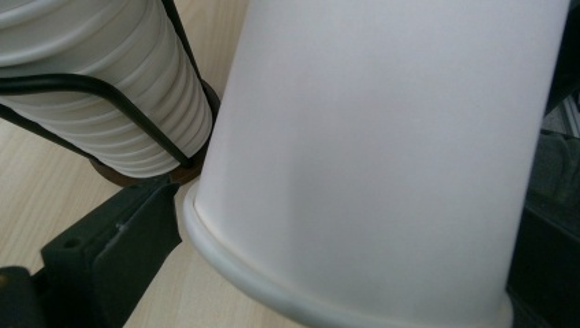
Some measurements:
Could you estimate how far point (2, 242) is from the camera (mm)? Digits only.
204

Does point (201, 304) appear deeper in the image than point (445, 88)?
Yes.

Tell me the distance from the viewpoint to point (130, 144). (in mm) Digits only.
166

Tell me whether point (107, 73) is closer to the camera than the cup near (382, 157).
No.

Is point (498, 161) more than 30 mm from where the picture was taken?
Yes.

